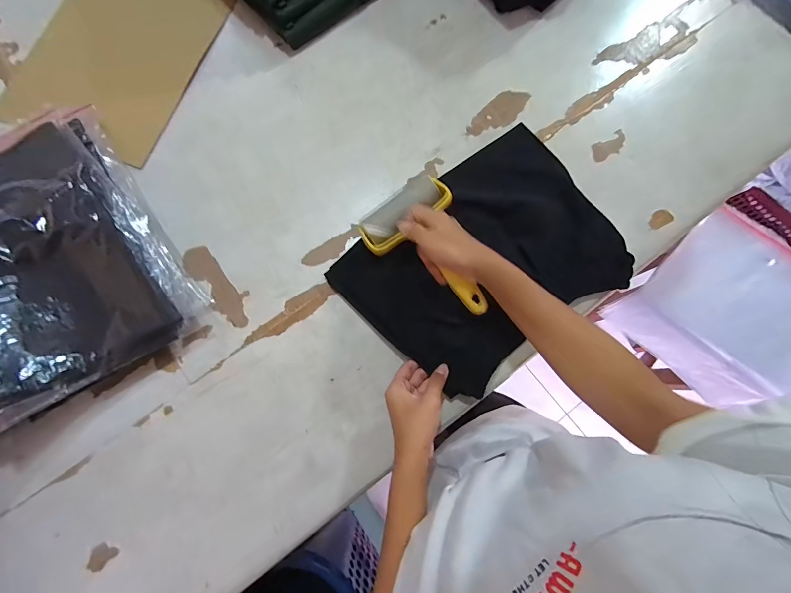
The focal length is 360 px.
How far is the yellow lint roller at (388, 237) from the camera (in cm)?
41.4
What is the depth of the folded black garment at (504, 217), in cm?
44.7
